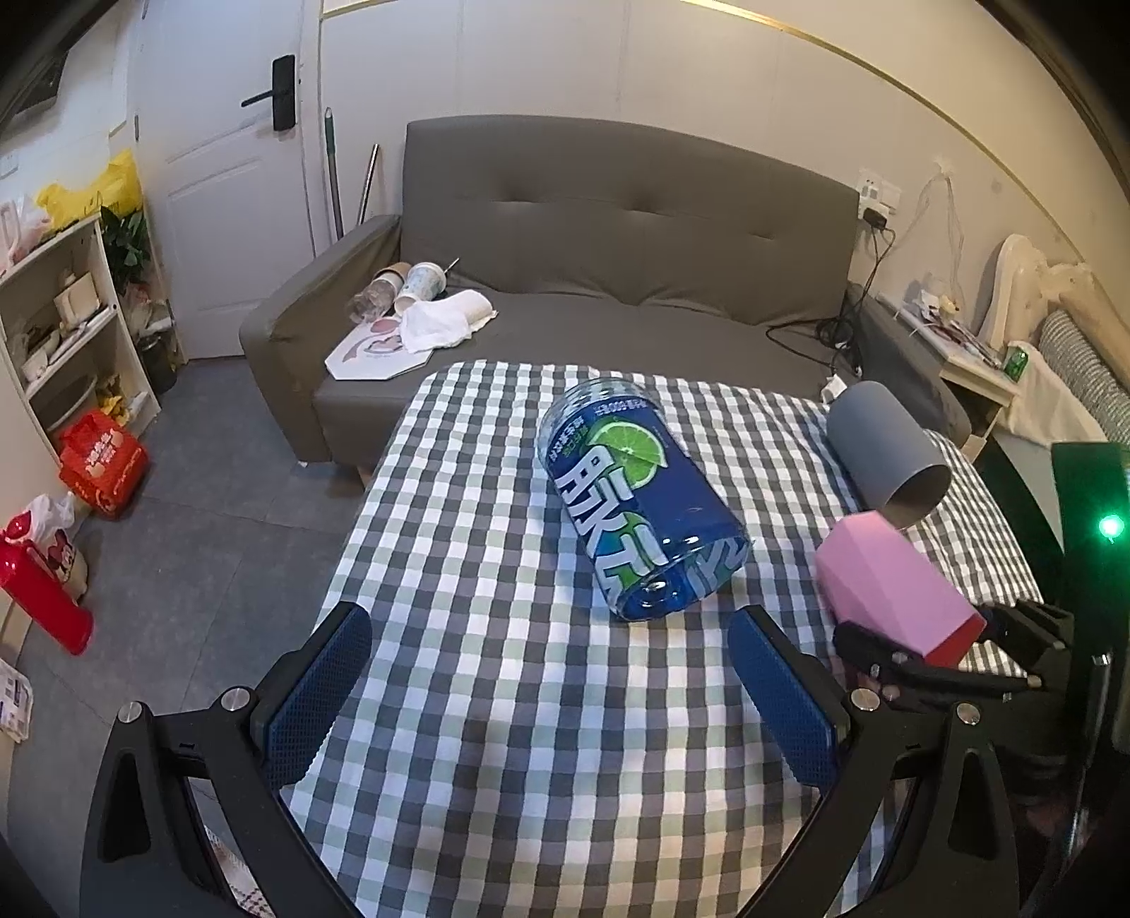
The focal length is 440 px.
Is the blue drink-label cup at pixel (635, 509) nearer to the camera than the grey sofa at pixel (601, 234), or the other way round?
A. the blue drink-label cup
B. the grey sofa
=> A. the blue drink-label cup
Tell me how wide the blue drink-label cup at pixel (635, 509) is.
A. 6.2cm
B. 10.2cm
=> A. 6.2cm
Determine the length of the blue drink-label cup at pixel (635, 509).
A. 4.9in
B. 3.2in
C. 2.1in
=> A. 4.9in
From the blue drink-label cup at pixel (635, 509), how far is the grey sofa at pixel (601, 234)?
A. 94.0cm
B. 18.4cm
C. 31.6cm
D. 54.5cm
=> A. 94.0cm
